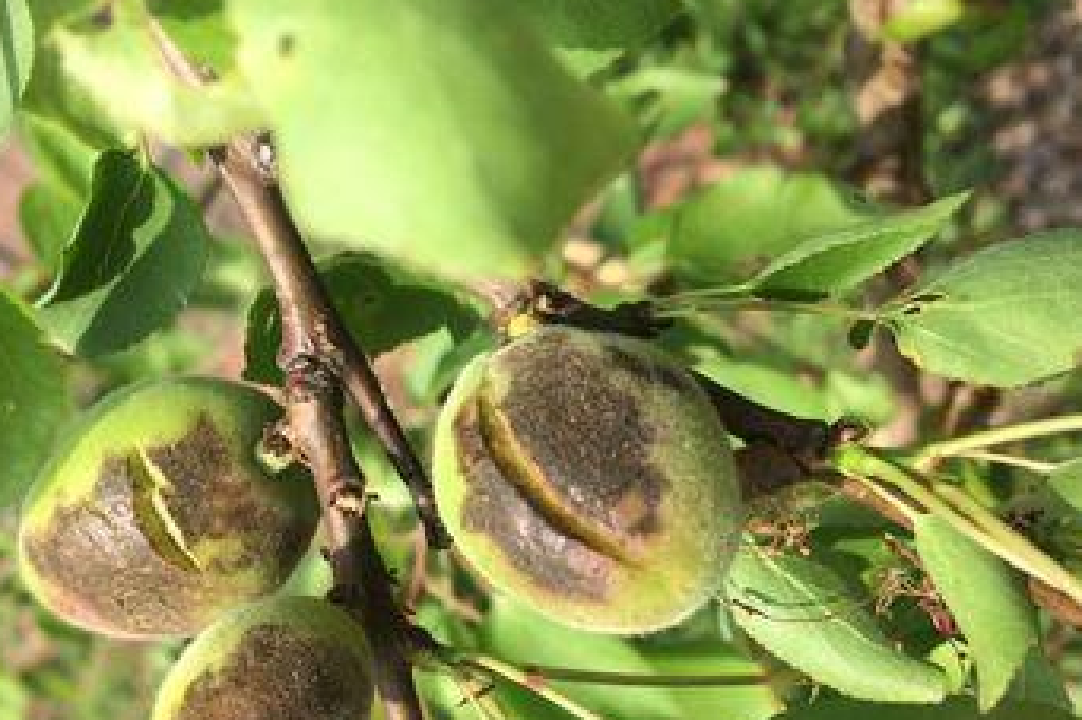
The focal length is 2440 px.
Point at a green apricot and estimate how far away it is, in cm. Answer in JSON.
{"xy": [588, 480], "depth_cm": 25.0}
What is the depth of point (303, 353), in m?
0.286
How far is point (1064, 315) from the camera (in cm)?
26.5
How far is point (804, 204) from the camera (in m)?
0.379
